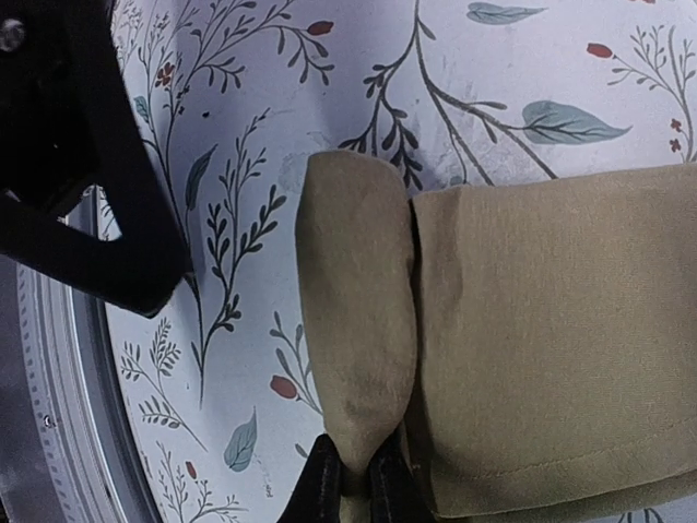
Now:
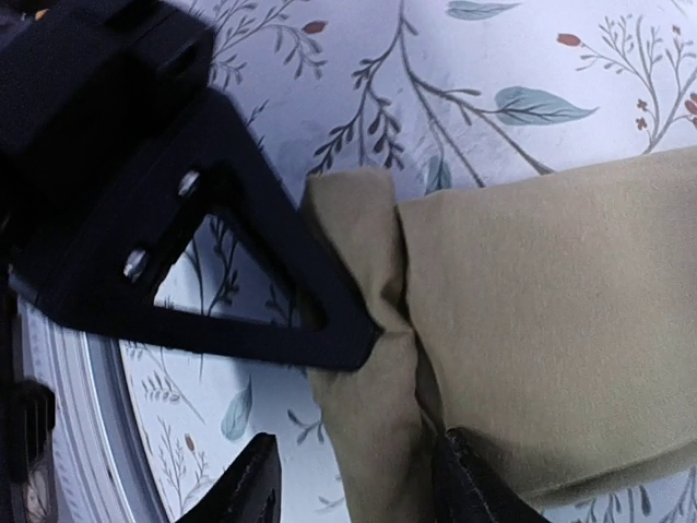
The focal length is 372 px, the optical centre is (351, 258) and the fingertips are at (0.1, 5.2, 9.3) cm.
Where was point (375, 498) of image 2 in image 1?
out of view
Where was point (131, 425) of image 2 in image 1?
[130, 447]
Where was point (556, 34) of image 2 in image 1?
[586, 44]
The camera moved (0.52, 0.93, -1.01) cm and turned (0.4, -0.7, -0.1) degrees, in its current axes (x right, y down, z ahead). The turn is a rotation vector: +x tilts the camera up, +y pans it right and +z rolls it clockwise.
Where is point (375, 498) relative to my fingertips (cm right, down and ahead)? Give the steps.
Same point in image 1: out of view, so can't triangulate
Depth ≈ 9.3 cm
Right of the camera ≈ 0.7 cm
Down from the camera ≈ 7.0 cm
From the fingertips = (right, down, depth) - fingertips = (0.7, 7.0, 9.3) - (0.1, 5.2, 9.3) = (0.6, 1.8, 0.0) cm
Would closing now pinch that exact spot? maybe
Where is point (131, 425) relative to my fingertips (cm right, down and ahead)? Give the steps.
Same point in image 1: (130, 447)
Lens distortion: too large to triangulate
Depth ≈ 18.9 cm
Right of the camera ≈ -13.8 cm
Down from the camera ≈ 10.5 cm
From the fingertips = (right, down, depth) - fingertips = (-13.8, 10.5, 18.9) - (0.1, 5.2, 9.3) = (-13.9, 5.3, 9.6) cm
Would closing now pinch that exact spot? no
